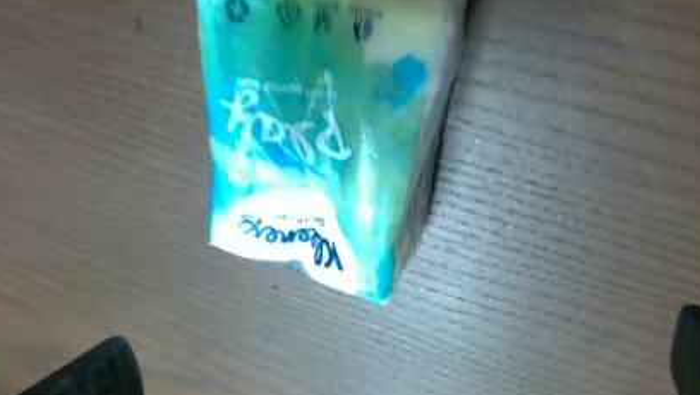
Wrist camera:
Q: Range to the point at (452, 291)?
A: ~16.2 cm
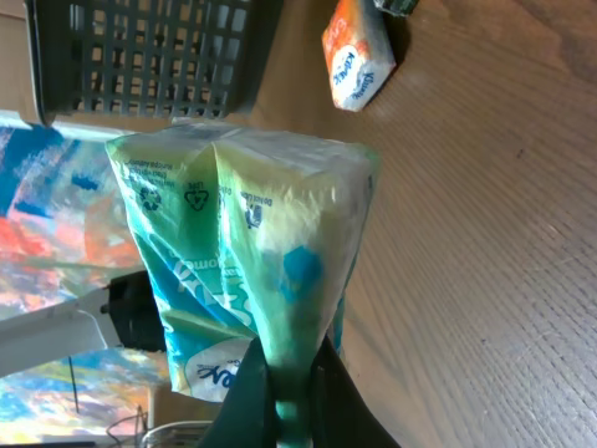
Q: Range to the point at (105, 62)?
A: ~47.6 cm
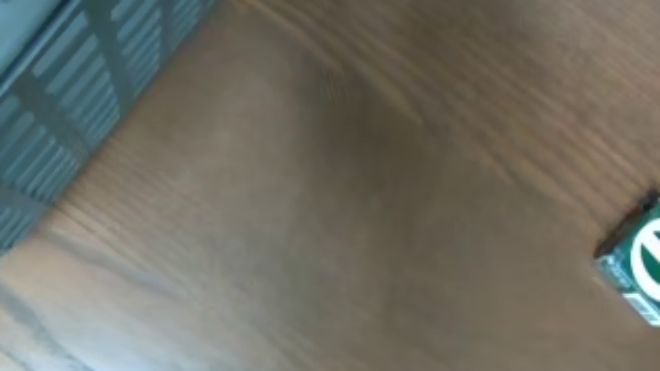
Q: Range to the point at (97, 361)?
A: ~41.4 cm
